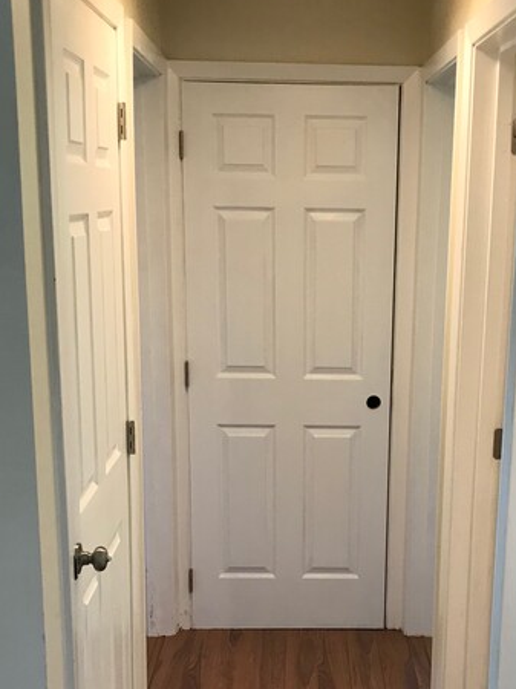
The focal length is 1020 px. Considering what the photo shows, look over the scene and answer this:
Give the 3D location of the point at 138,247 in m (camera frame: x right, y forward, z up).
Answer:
(-0.41, 3.65, 0.33)

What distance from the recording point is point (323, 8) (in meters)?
3.62

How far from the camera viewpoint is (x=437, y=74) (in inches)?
129

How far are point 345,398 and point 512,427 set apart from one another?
71.4 inches

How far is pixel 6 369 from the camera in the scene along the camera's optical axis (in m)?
1.77

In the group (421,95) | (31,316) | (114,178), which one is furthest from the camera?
(421,95)

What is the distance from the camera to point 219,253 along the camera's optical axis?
12.2 ft

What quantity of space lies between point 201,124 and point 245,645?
188cm

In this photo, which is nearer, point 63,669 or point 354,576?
point 63,669

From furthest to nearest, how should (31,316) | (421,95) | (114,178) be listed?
(421,95) > (114,178) > (31,316)

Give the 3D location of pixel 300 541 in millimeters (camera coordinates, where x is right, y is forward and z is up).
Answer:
(162, 3840, -751)

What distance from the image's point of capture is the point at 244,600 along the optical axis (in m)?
3.88

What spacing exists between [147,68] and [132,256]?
0.78 meters

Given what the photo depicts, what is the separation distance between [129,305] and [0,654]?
46.9 inches

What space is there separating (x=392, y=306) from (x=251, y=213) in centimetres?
60

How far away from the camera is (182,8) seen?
3.63 m

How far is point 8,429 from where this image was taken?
177 centimetres

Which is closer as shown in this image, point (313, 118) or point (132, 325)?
point (132, 325)

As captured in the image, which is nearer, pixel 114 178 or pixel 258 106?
pixel 114 178

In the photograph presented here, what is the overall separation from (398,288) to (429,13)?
92 cm

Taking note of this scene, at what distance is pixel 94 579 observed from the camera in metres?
2.28

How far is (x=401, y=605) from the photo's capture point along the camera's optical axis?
385 centimetres

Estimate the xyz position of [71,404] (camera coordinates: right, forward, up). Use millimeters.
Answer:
(-362, 2027, -121)
